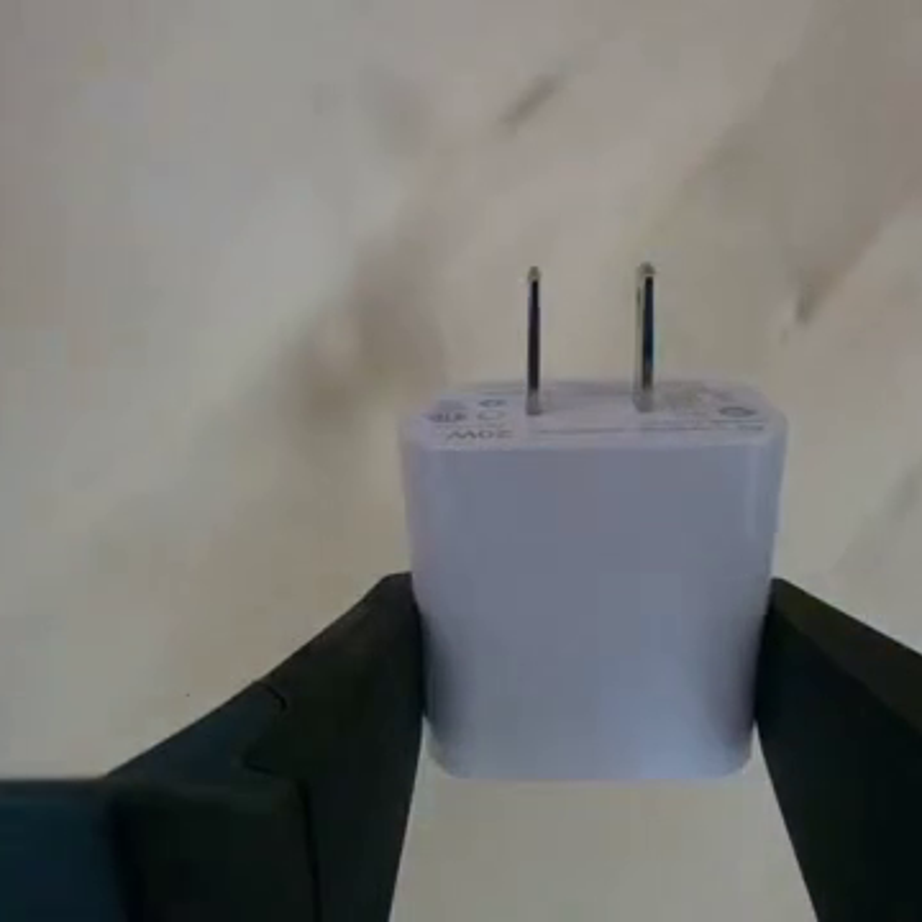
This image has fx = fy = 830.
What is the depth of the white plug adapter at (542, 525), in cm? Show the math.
Actual span ≈ 4.0 cm
Endpoints: (408, 525), (777, 525)
Apparent span = 777 - 408 = 369 px
Distance = focal length * actual span / apparent span = 830 * 4.0 / 369 = 9.0 cm
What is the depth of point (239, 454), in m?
0.195
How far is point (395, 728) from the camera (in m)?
0.084
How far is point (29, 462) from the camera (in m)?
0.187
